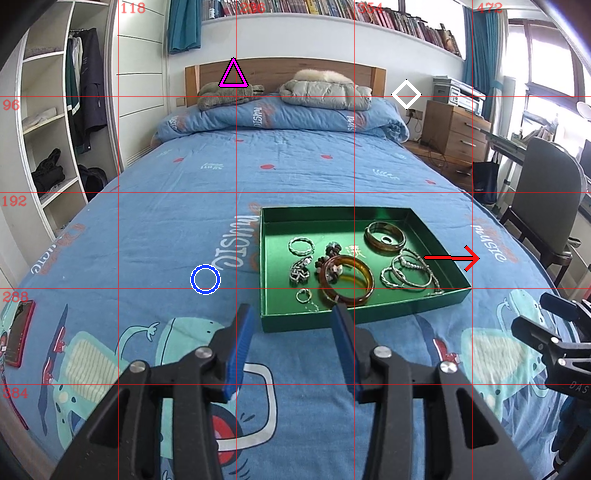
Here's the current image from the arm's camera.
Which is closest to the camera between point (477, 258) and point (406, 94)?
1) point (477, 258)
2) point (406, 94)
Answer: 1)
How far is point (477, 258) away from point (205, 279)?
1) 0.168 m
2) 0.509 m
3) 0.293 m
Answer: 2)
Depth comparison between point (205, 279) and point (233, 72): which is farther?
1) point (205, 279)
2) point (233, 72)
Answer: 2)
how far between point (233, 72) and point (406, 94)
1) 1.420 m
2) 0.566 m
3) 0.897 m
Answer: 1)
